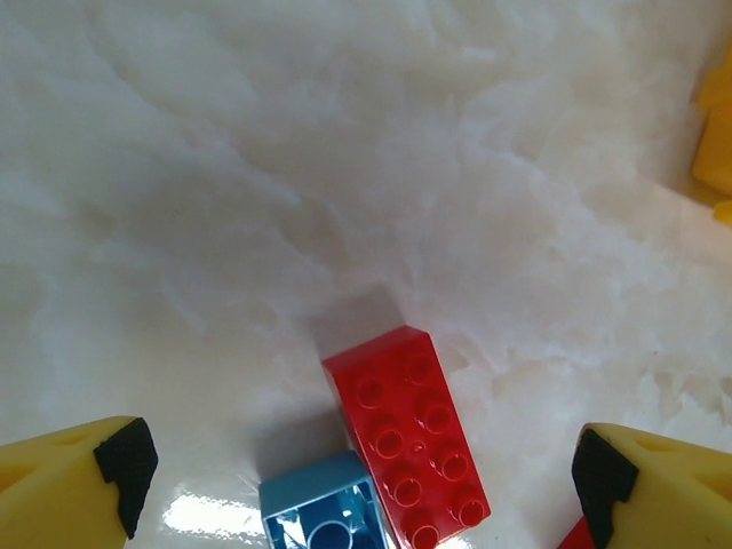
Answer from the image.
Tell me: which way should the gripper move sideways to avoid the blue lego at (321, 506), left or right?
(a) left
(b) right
b

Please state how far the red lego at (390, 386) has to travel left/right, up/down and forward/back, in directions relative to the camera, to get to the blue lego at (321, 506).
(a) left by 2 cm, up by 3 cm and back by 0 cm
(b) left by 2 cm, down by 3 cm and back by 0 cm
b

